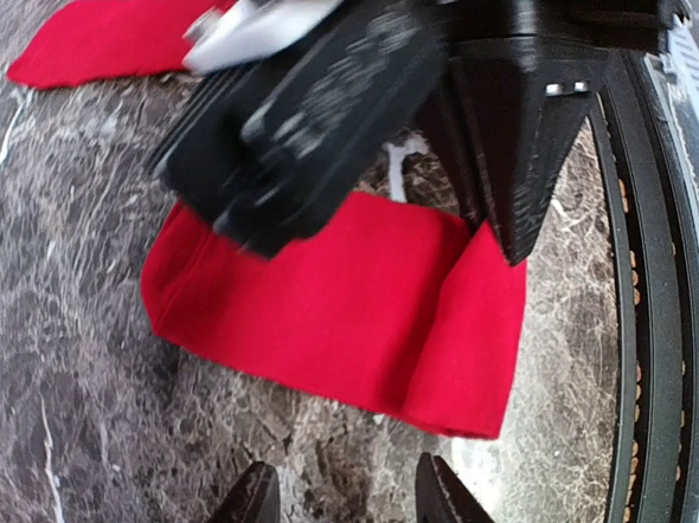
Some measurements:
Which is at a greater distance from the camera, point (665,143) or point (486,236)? Point (665,143)
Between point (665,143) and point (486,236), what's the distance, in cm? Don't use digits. Fifteen centimetres
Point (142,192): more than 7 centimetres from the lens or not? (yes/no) Yes
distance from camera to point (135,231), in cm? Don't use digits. Sixteen centimetres
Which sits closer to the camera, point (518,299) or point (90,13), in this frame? Point (518,299)
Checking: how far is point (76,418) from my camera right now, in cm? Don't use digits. Thirteen centimetres
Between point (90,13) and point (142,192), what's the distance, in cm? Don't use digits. Sixteen centimetres
